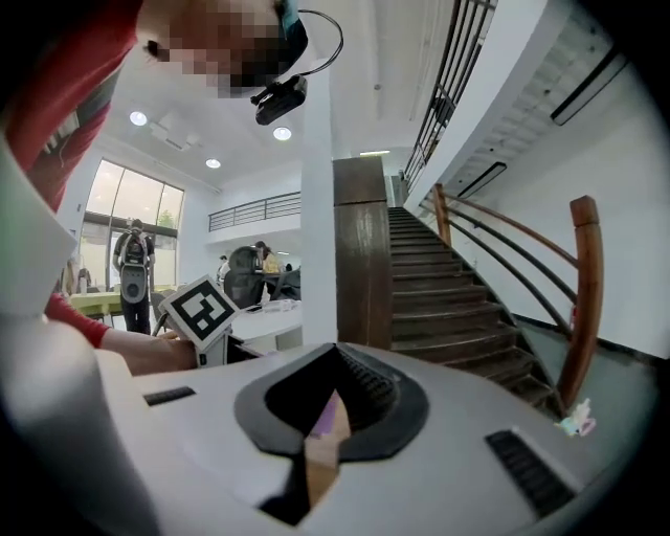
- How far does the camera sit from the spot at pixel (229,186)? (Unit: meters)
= 4.71
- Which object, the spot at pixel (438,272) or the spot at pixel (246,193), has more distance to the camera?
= spot at pixel (246,193)
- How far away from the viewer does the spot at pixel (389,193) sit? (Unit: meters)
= 4.15
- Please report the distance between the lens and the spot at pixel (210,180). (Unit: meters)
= 4.44
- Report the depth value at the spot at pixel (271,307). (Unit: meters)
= 0.80
